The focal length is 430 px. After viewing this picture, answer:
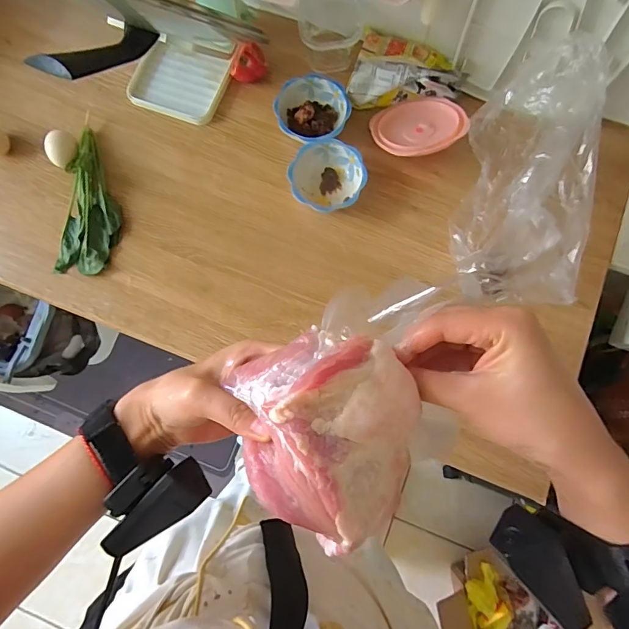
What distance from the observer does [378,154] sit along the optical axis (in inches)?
25.14

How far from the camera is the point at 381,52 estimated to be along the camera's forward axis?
63.2cm

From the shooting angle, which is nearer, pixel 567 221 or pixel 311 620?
pixel 311 620

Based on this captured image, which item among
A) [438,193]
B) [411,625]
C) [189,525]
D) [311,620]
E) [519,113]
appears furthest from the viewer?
[438,193]

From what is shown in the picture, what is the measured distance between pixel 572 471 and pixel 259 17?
2.304 ft

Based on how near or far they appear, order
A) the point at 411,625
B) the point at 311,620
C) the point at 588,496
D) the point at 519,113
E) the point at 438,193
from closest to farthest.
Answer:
1. the point at 588,496
2. the point at 311,620
3. the point at 411,625
4. the point at 519,113
5. the point at 438,193

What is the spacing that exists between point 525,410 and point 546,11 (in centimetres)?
55.3

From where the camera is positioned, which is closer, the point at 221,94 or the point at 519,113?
the point at 519,113

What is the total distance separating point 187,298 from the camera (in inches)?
24.81

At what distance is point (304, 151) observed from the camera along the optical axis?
0.597 m

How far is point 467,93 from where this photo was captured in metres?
0.645

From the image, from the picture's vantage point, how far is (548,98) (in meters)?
0.548

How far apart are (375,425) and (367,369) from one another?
0.098 feet

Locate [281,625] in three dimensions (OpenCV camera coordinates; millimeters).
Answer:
(-24, 226, 312)

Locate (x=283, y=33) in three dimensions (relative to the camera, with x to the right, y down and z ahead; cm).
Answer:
(-4.8, -43.0, 65.9)

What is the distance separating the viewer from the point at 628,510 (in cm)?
21.3

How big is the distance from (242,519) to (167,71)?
2.145 ft

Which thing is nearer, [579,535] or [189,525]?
[579,535]

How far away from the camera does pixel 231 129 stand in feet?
2.155

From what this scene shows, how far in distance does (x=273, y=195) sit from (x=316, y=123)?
12.1cm

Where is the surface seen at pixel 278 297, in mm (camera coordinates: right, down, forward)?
(-48, -22, 575)

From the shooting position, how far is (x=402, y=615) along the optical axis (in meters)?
0.417

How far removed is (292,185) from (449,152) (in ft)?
0.828
